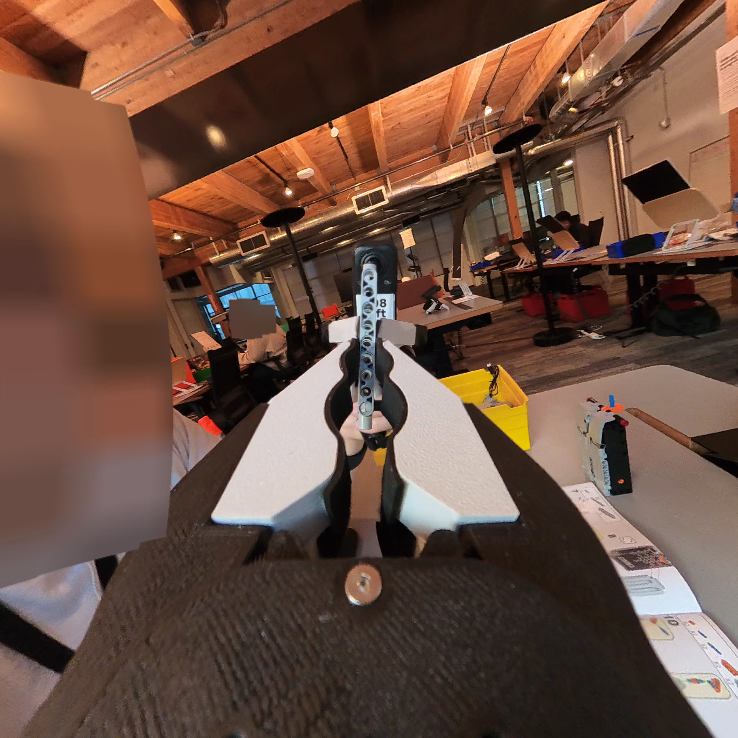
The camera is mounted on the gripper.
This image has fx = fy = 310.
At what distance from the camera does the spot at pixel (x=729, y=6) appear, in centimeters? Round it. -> 214 centimeters
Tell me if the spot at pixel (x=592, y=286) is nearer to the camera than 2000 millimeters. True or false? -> false
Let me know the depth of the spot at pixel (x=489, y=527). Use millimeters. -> 62 millimeters
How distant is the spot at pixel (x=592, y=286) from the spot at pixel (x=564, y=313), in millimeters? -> 450 millimeters
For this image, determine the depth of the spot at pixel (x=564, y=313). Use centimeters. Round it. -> 362 centimeters
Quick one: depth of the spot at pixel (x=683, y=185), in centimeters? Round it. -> 173 centimeters
